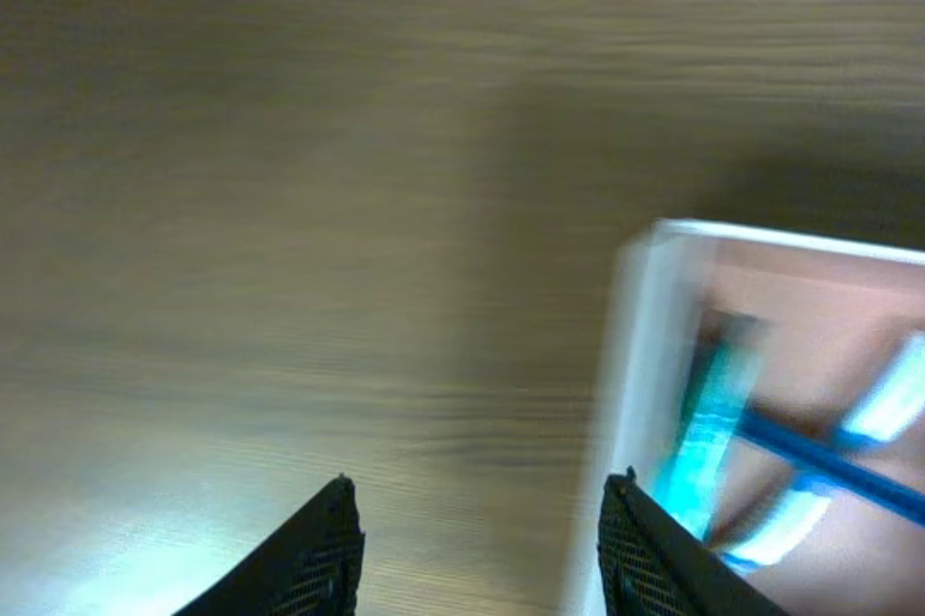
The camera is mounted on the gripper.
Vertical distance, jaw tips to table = 0.154 m
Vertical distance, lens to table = 0.248 m
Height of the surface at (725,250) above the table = 0.000 m
